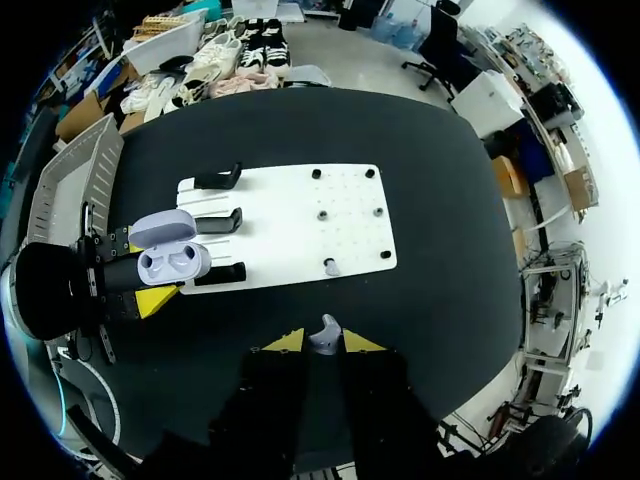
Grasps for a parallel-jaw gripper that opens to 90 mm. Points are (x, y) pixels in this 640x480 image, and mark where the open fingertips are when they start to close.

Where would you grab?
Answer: [[313, 266], [341, 266]]

